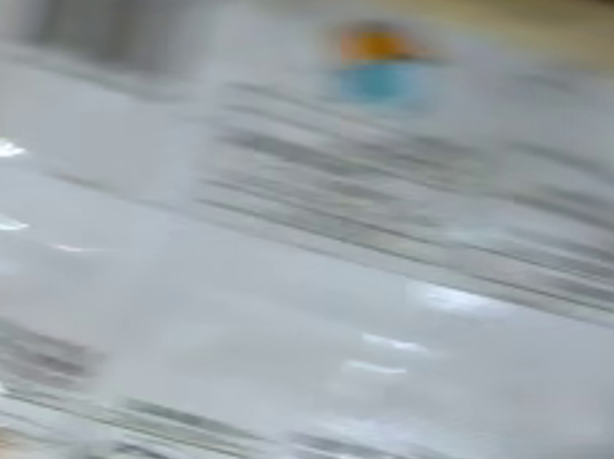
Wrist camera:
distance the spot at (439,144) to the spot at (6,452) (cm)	11
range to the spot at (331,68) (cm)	18
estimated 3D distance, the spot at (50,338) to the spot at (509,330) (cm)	10
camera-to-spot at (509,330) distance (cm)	20
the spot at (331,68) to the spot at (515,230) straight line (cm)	5
